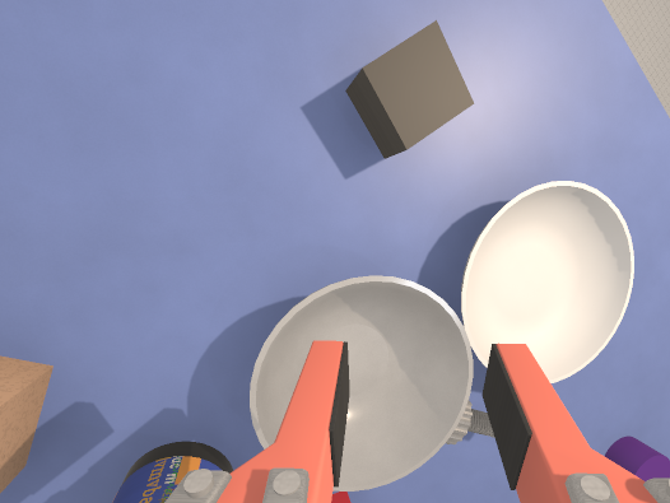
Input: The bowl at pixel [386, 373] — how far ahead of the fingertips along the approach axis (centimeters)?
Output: Approx. 11.2cm
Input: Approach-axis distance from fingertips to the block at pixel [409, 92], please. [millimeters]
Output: Approx. 130mm
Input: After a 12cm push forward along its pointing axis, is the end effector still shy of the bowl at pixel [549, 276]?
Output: Yep
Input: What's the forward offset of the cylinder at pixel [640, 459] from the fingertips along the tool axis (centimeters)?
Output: Approx. 13.2cm
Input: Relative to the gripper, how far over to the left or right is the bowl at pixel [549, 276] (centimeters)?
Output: Right: 11.2cm
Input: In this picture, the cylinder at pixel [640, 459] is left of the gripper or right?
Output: Right
